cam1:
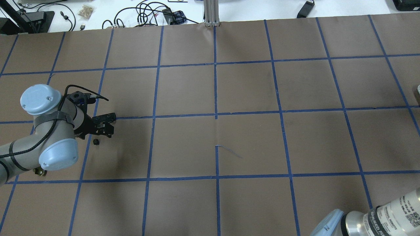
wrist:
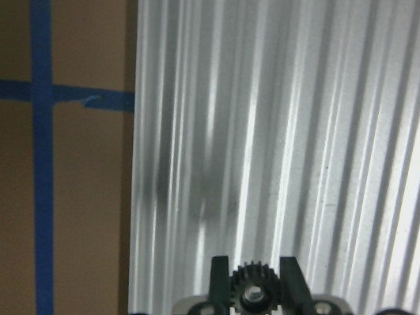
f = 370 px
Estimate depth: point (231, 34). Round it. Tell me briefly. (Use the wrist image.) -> Along the camera's viewing axis, point (231, 34) is 7 inches out.
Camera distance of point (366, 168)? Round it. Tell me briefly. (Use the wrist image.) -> Looking through the camera, point (366, 168) is about 7 inches away.
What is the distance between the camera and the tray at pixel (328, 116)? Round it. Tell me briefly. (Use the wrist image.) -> The tray at pixel (328, 116) lies at roughly 7 inches from the camera.
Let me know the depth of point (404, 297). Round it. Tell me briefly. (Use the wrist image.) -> The depth of point (404, 297) is 8 inches.
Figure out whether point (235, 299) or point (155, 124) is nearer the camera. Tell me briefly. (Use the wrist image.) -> Weighing point (155, 124) against point (235, 299) for camera distance, the nearer is point (235, 299).
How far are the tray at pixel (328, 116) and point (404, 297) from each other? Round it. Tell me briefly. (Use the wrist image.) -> Going straight from the tray at pixel (328, 116) to point (404, 297) covers 4 inches.
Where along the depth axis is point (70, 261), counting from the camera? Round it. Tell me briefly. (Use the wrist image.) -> The estimated depth of point (70, 261) from the camera is 8 inches.
